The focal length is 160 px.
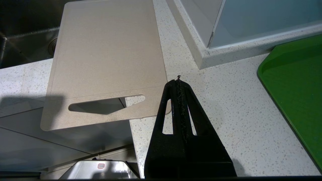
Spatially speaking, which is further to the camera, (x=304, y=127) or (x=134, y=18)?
(x=134, y=18)

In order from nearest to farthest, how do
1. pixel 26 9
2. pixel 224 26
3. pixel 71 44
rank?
pixel 224 26 → pixel 71 44 → pixel 26 9

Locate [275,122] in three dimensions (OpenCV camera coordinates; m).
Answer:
(0.209, 0.057, 0.296)

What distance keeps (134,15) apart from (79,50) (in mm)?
168

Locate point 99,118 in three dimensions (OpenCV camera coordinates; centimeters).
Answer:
(-12.5, 5.1, 31.9)

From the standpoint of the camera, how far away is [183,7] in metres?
0.375

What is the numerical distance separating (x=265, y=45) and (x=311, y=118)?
0.539 ft

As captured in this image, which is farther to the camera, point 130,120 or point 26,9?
point 26,9

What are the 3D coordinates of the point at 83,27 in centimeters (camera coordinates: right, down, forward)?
(-20.1, -16.6, 41.3)

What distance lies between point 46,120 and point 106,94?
0.402ft

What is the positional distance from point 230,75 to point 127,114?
0.229 m

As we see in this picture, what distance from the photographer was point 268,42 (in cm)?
33.4

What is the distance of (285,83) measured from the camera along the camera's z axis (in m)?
0.334

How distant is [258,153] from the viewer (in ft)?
0.890

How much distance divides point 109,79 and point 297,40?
16.25 inches

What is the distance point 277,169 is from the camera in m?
0.258

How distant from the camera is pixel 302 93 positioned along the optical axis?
323mm

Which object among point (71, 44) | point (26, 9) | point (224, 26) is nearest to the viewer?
point (224, 26)

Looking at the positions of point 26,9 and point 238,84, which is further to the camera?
point 26,9

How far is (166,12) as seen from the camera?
43.8cm

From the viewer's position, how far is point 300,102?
31.4 cm

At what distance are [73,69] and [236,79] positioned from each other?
0.355 meters

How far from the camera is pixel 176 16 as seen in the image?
404 millimetres
